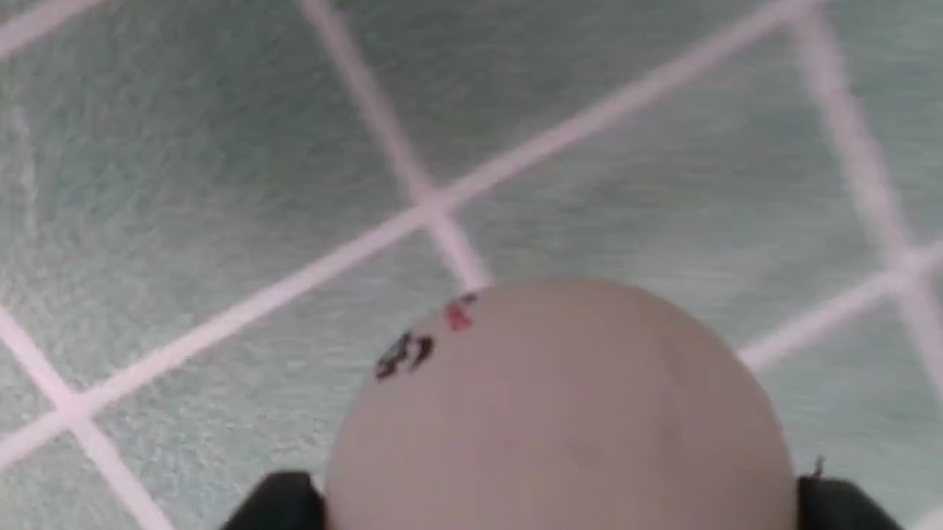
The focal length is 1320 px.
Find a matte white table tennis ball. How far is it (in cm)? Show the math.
Location: (563, 475)
Edge pixels: (328, 525), (794, 510)
Size in pixels = √((794 - 328)² + (525 - 510)²) = 466 px
Real size ≈ 3.6 cm
Distance = focal length × real size / size in pixels = 1320 × 3.6 / 466 = 10.2 cm
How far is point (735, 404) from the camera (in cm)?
10.3
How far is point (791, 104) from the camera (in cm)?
13.7
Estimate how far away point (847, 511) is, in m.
0.106
